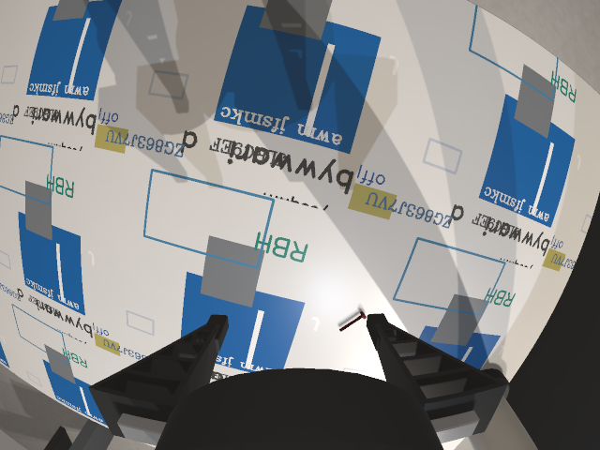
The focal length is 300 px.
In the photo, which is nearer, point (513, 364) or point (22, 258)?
point (22, 258)

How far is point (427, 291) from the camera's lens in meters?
0.251

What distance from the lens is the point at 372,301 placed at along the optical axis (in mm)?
253

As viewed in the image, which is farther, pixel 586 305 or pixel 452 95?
pixel 586 305

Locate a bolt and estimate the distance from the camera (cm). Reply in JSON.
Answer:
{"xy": [354, 321], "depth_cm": 25.3}

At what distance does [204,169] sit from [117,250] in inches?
4.65

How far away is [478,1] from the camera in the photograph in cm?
91.1

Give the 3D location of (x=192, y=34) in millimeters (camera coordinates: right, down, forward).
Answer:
(-84, -150, 193)

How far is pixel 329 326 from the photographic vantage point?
261 millimetres

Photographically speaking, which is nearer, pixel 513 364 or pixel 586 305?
pixel 513 364

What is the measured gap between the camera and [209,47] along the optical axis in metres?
0.197

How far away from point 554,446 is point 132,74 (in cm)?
83.6

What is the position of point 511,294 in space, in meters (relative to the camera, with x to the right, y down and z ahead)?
(0.219, 0.072, 0.253)

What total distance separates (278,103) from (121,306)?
0.243m

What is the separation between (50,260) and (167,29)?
0.264m

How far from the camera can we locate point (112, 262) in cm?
24.7

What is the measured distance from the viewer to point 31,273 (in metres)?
0.254

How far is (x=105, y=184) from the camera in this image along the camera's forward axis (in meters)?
0.227
